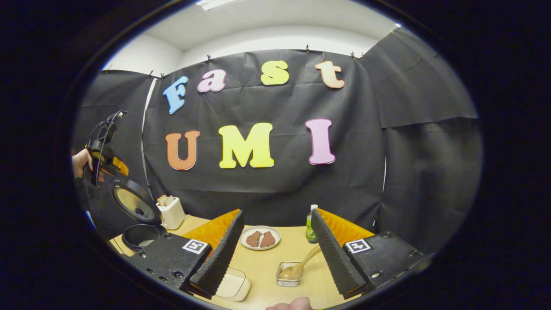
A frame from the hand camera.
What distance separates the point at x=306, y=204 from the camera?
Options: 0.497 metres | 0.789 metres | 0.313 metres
0.789 metres
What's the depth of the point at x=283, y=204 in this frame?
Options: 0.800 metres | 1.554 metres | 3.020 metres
0.800 metres
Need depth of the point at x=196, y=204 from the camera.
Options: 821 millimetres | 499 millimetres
821 millimetres
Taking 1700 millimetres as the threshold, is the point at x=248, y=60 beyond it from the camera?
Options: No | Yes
No
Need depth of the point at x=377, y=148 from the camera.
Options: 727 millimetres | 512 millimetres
727 millimetres
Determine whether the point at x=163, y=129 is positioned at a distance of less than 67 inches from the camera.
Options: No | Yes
Yes
